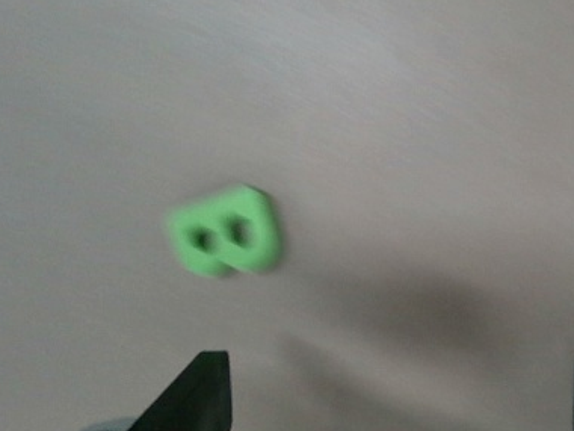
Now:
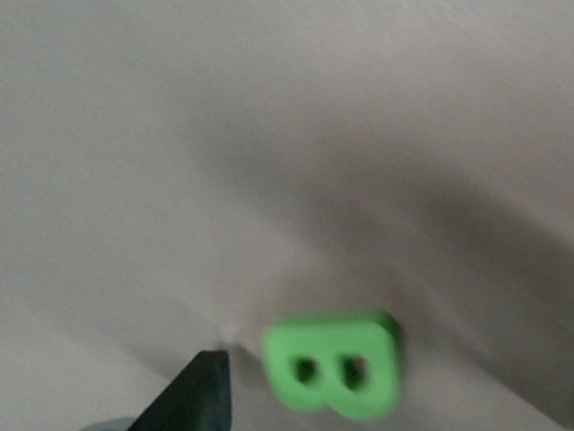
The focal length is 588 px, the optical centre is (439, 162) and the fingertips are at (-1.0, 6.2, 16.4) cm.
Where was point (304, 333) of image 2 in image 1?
[193, 208]
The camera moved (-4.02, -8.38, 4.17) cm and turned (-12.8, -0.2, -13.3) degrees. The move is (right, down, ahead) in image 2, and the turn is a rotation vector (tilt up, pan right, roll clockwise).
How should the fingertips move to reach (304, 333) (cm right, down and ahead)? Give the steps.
In image 1: (193, 208)
Lens distortion: small
With the camera's turn undone = (193, 208) rotated by (12.8, 0.2, 13.3) degrees = (202, 18)
Parallax in y = 18 - 333 = -315 px
Pixels from centre = 18 - 162 = -144 px
Depth = (focal length · move down - pixels from centre · move ahead) / parallax = (588 · (-8.38) - (-144) · 4.17) / (-315) = (-4927.44 - (-600.48)) / (-315) = -4326.96 / (-315) = 13.7 cm
Right of the camera = (x - centre x) · depth / focal length = (304 - 439) · 13.7 / 588 = -3.1 cm
Down from the camera = (y - centre y) · depth / focal length = (333 - 162) · 13.7 / 588 = 4.0 cm
From the fingertips = (right, down, depth) - fingertips = (-3.1, 4.0, 13.7) - (-1.0, 6.2, 16.4) = (-2.1, -2.2, -2.7) cm
Between the fingers? no
